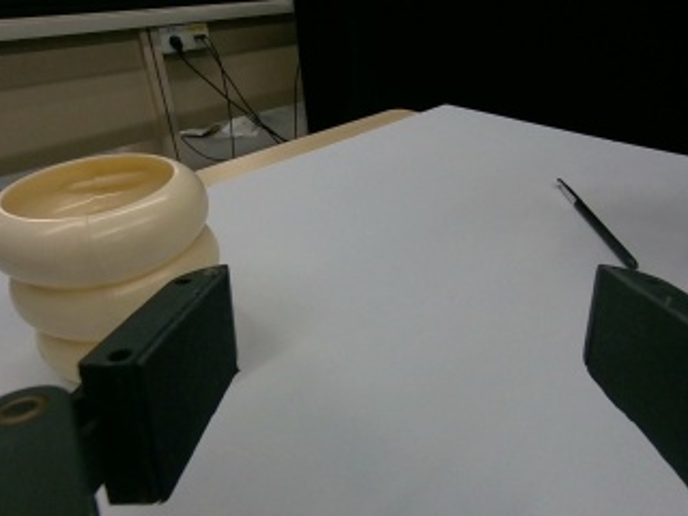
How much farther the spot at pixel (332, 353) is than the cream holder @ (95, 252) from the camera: 6.0 cm.
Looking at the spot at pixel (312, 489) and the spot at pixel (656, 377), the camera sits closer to the spot at pixel (656, 377).
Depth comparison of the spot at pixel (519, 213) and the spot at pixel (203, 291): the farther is the spot at pixel (519, 213).
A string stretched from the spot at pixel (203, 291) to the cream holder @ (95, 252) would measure 15.3 cm.
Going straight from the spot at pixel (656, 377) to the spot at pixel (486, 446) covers 15.2 cm.
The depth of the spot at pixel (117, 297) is 22.3 cm.
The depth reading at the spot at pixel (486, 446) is 21.4 cm.
